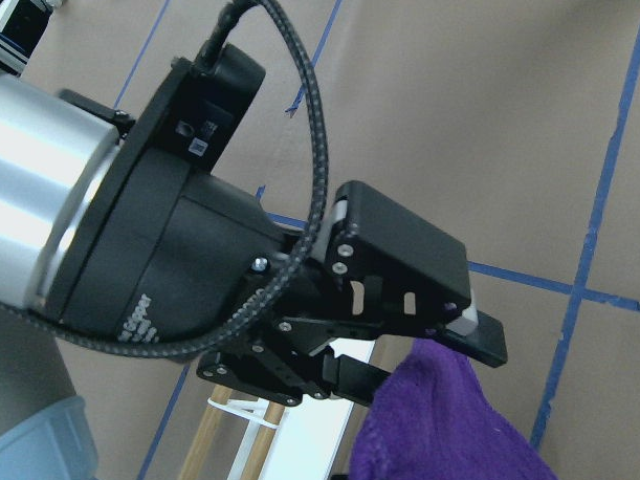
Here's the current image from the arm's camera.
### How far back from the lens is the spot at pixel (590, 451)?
16.0in

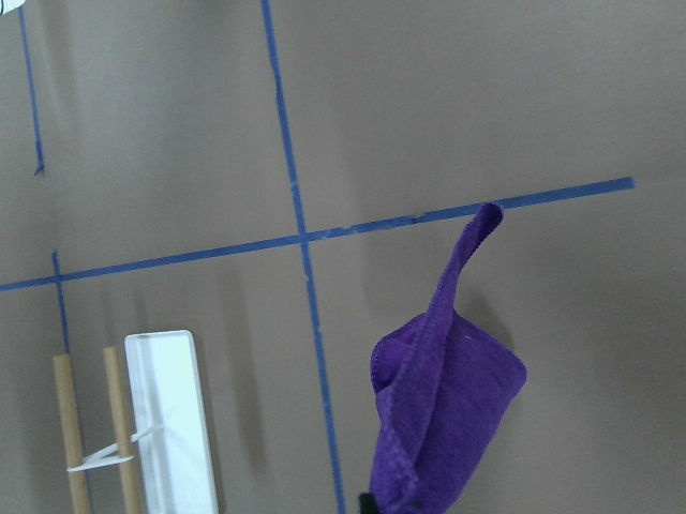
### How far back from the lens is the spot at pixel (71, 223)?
28.0in

